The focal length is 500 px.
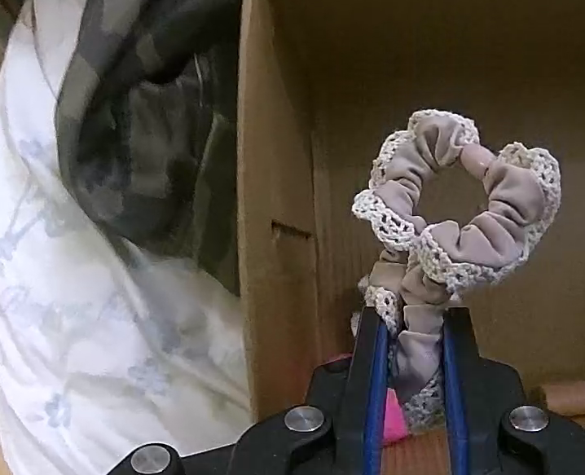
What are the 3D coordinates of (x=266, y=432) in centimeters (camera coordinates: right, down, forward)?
(-0.6, 3.3, 8.2)

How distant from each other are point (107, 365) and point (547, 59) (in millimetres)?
276

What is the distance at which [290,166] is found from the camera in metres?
0.201

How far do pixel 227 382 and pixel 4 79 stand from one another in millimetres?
313

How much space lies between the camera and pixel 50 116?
320 millimetres

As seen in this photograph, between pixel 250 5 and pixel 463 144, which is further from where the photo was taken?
pixel 250 5

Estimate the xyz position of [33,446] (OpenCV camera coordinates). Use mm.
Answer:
(-161, 124, 254)

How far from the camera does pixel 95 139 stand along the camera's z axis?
0.248 meters

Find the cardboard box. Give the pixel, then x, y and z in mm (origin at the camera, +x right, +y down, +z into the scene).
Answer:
(582, 59), at (139, -87, 204)

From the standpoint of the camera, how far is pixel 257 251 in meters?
0.153

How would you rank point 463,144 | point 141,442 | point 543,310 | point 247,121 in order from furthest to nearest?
point 141,442
point 543,310
point 247,121
point 463,144

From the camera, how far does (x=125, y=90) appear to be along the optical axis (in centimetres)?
25.1

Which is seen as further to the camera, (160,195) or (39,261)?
(39,261)

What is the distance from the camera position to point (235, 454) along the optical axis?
3.03 inches

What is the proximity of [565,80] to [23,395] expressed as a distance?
1.179ft

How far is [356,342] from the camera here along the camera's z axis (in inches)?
4.16

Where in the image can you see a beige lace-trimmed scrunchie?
(460,205)

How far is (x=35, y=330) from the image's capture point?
10.92 inches

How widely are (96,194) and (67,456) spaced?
14.7 cm

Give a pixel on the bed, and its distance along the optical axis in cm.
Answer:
(92, 328), 26.5 cm
